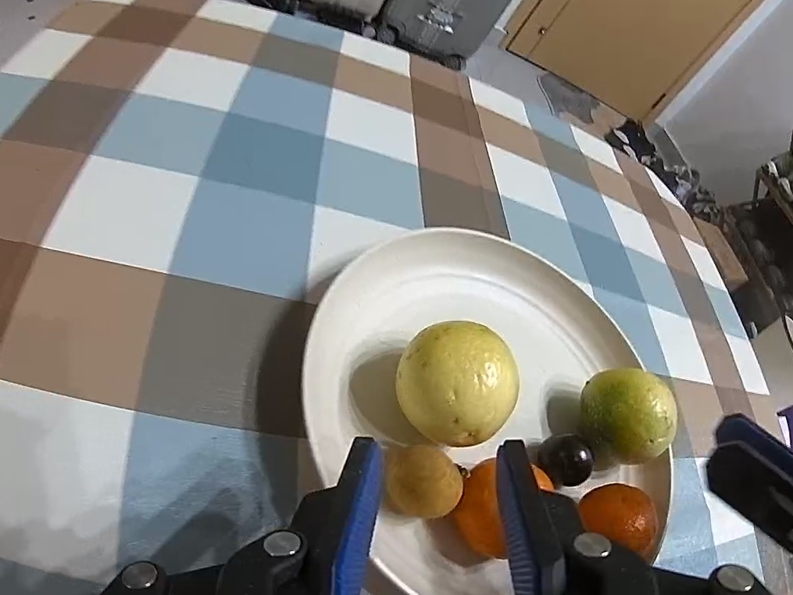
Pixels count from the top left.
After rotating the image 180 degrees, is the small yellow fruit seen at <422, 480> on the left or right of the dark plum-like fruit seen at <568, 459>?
right
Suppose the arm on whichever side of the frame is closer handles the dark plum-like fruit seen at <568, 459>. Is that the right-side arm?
yes
